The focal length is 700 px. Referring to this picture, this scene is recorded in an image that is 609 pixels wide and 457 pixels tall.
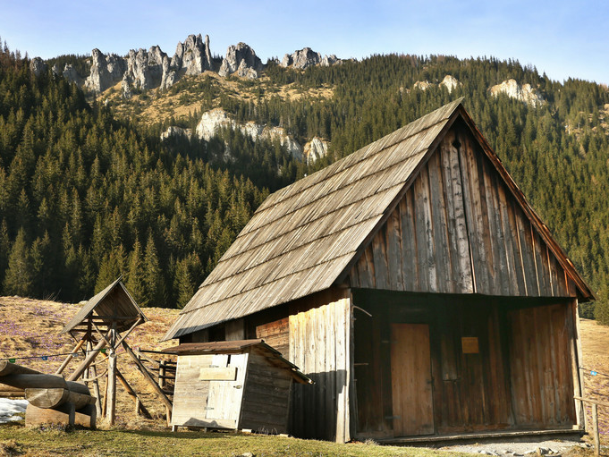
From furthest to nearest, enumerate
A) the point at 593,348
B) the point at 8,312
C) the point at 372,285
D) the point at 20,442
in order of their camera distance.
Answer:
the point at 593,348, the point at 8,312, the point at 372,285, the point at 20,442

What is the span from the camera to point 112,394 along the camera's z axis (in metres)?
16.3

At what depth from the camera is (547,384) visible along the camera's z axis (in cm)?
1764

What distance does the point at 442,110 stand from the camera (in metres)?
17.7

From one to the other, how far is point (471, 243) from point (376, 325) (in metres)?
2.97

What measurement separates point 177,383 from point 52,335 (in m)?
21.3

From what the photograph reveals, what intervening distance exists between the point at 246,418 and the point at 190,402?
1.95m

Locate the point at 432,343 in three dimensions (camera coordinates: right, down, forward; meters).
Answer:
(3.21, 2.89, 17.58)

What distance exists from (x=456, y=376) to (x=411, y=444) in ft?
9.11

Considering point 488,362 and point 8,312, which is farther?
point 8,312

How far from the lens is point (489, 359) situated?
18.3 metres

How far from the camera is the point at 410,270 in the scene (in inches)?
612

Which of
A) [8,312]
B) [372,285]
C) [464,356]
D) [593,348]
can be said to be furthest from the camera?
[593,348]

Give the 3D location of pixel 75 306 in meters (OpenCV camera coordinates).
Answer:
(-15.21, 5.17, 46.46)

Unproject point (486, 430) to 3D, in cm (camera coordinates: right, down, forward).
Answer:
(452, 503, 1746)

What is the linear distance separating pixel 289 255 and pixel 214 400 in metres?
4.75

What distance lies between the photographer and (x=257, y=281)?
19088mm

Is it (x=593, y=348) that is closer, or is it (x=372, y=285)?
(x=372, y=285)

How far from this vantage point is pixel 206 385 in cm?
1546

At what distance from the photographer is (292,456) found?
10148mm

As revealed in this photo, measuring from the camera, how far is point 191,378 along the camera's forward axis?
15.9 meters

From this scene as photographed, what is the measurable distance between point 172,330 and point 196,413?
7830mm

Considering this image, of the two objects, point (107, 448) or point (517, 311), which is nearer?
point (107, 448)
